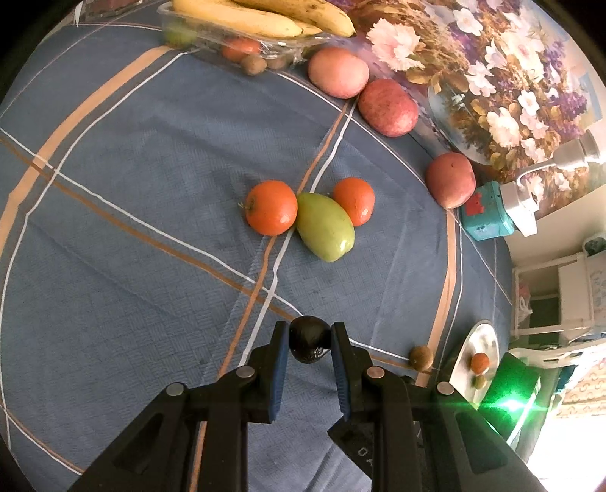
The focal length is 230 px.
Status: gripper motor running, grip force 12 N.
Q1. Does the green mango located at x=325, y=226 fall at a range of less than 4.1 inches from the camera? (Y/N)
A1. N

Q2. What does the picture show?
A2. A black gripper holds a small dark round object above a blue striped cloth with various fruits on it.

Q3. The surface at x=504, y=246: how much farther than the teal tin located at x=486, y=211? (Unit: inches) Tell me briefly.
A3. Something like 7.4 inches.

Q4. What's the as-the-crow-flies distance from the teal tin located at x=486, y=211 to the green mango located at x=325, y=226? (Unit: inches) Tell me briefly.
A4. About 12.1 inches, straight-line.

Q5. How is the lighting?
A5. Bright, overexposed at lower right

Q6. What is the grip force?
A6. The grip force is 12 N.

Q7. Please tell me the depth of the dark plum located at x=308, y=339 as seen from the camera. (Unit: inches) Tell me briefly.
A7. Somewhere near 4.8 inches.

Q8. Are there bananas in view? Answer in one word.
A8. Yes

